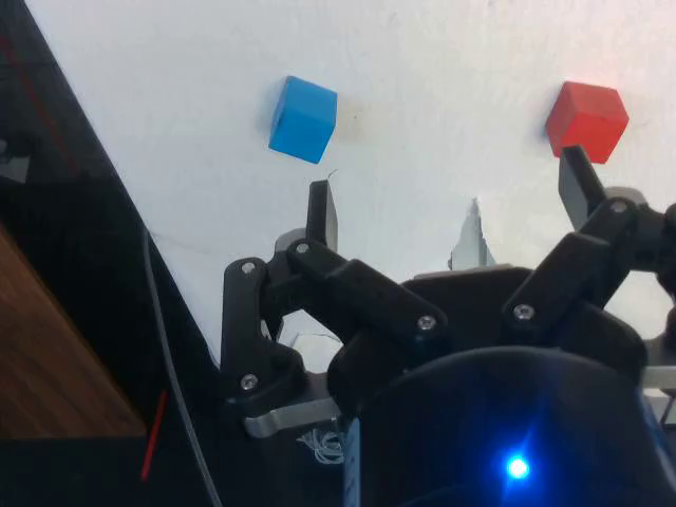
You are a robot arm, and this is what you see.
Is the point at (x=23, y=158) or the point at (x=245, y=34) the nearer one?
point at (x=245, y=34)

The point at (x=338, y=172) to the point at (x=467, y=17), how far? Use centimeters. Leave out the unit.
20.0

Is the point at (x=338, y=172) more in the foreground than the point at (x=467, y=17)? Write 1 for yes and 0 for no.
0

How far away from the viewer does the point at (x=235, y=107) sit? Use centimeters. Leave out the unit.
61.3

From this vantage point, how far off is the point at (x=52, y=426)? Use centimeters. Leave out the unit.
118.2

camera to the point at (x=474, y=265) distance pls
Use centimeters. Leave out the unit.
73.7

